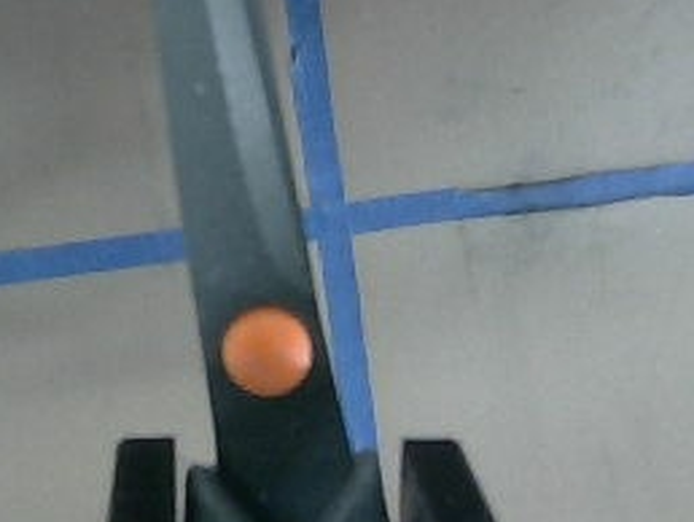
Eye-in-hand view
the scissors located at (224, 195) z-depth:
141 millimeters
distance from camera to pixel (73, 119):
347 millimeters
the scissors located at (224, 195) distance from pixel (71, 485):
255 millimeters
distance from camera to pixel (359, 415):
384 millimeters
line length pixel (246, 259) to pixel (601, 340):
254 millimeters
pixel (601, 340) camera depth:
379 millimeters
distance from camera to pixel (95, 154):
349 millimeters
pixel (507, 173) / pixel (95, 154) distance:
118 millimeters
